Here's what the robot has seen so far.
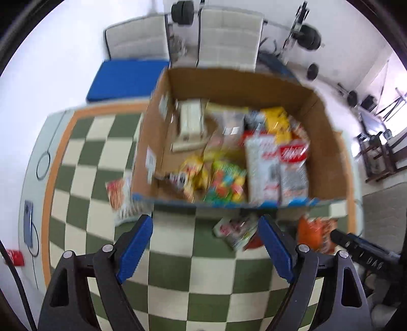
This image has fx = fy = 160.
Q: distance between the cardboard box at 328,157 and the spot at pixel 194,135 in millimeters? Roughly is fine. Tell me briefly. Approximately 271 mm.
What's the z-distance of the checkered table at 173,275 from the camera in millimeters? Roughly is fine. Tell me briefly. The depth is 241 mm.
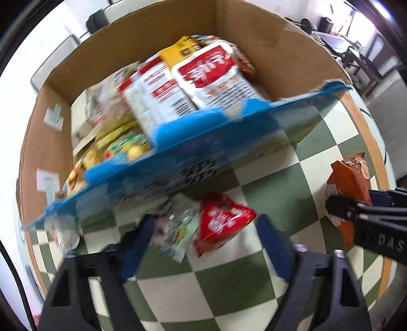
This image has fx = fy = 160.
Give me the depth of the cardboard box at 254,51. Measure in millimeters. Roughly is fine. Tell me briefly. Looks like 130 mm.
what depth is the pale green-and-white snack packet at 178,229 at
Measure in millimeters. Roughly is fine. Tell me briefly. It's roughly 173 mm from the lens.
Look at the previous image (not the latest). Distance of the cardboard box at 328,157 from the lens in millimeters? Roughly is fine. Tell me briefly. That's 238 mm.
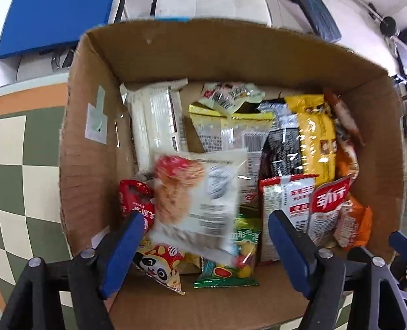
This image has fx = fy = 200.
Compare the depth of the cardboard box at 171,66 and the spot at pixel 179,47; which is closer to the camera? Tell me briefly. The closer one is the spot at pixel 179,47.
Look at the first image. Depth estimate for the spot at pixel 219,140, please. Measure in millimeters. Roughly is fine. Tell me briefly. 276 mm.
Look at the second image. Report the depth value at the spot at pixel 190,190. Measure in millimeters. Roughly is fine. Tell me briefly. Somewhere near 184 mm.
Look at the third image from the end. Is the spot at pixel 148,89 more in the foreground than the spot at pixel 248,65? yes
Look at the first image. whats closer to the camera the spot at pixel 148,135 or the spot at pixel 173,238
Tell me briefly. The spot at pixel 148,135 is nearer.
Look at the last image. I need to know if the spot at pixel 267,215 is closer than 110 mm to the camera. no
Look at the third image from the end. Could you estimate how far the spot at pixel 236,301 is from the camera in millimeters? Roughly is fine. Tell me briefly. Estimated at 225 mm.
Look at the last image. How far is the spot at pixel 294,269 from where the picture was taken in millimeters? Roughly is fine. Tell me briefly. Estimated at 72 mm.
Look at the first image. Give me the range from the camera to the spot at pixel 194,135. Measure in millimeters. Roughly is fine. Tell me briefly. Its depth is about 291 mm.
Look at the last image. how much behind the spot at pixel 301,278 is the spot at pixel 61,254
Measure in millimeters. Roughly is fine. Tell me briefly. by 145 mm
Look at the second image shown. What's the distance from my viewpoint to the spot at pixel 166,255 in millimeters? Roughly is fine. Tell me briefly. It's about 171 mm away.
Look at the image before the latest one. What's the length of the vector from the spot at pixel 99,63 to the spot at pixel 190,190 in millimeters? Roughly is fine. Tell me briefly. It's about 261 mm.
